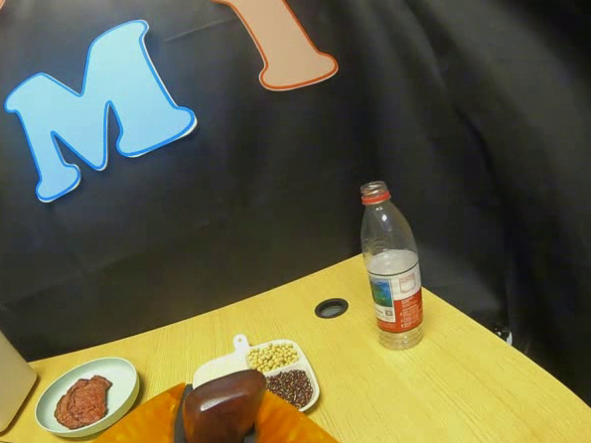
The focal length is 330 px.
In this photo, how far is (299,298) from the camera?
53.1cm

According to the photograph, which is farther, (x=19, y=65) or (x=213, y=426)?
(x=19, y=65)

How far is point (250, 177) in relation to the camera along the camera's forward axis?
0.522 meters

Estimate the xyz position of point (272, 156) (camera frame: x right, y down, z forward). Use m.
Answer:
(-0.034, -0.123, 0.522)

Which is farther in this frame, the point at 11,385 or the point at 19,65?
the point at 19,65

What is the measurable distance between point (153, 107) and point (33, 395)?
653 mm

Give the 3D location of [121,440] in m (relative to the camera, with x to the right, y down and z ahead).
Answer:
(-0.053, 0.084, 0.070)

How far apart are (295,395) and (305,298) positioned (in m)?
0.225

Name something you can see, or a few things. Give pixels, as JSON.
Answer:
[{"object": "light wooden table", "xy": [469, 425]}]

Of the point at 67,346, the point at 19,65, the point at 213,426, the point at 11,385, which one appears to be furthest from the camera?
the point at 67,346

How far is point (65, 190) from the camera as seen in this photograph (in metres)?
0.455

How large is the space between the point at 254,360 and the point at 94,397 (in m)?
0.259

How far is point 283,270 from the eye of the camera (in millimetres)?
574

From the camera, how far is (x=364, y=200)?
31.9 centimetres

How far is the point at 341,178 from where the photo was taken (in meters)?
0.557

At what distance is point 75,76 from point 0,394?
2.208ft

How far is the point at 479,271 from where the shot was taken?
0.606 m

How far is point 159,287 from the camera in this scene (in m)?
0.528
